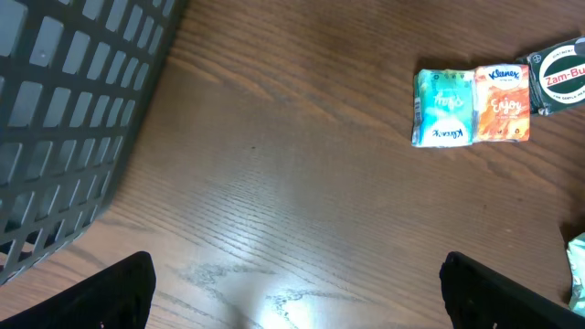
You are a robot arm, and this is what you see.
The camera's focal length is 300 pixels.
Any idea how wide the orange Kleenex pack at [503, 80] is, in centimetres?
5 centimeters

How far is the grey plastic basket at [84, 47] from where the picture was taken, in centimetres?
18 centimeters

Measure longest side of the orange Kleenex pack at [503, 80]. I need it in centimetres.
7 centimeters

